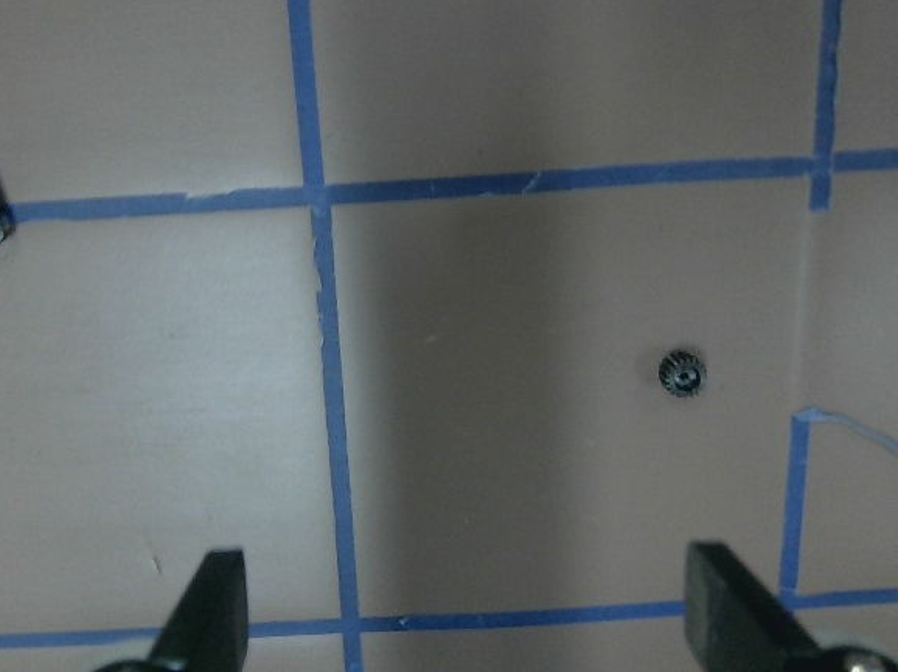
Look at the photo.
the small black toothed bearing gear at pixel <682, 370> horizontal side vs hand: right
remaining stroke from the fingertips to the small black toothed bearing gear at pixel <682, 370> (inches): 8.1
